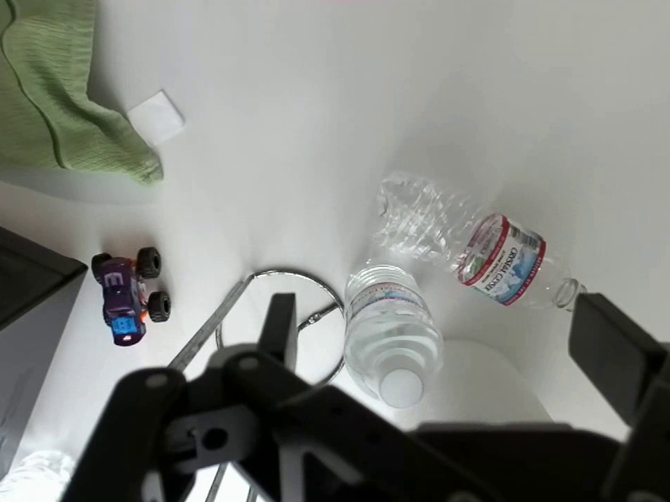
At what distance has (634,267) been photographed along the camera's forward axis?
0.47 m

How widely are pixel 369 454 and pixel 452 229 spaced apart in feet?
1.17

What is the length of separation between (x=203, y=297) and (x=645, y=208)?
414 mm

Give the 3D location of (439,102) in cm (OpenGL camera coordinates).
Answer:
(9.1, 12.9, -44.4)

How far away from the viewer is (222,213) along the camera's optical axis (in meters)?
0.47

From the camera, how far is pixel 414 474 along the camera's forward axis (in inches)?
2.91

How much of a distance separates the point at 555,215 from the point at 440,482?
0.44 meters

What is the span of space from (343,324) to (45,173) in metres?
0.30

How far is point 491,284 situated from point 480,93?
16.6cm

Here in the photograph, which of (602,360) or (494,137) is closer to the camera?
(602,360)

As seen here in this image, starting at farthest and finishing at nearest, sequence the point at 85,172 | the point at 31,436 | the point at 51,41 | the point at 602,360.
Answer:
1. the point at 31,436
2. the point at 85,172
3. the point at 51,41
4. the point at 602,360

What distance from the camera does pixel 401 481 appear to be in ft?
0.24

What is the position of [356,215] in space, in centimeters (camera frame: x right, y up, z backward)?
(2.0, 3.2, -46.9)

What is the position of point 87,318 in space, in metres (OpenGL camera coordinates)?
(-0.237, -0.065, -0.493)

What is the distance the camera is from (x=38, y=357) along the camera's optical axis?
0.45 meters

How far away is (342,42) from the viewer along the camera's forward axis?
0.43 m

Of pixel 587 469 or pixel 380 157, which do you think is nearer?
pixel 587 469

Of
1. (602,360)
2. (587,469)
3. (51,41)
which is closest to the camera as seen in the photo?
(587,469)

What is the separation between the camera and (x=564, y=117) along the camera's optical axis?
0.44m

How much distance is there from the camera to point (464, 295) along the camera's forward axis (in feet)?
1.57

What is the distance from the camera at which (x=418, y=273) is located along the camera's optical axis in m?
0.48

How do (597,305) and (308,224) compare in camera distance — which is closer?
(597,305)

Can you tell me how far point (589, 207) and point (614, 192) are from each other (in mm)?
25
